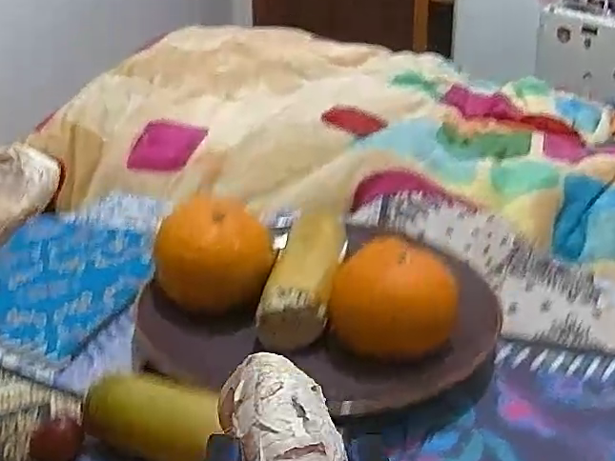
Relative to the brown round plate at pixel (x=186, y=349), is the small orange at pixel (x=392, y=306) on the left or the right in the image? right
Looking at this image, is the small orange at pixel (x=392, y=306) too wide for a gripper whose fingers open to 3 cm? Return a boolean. True
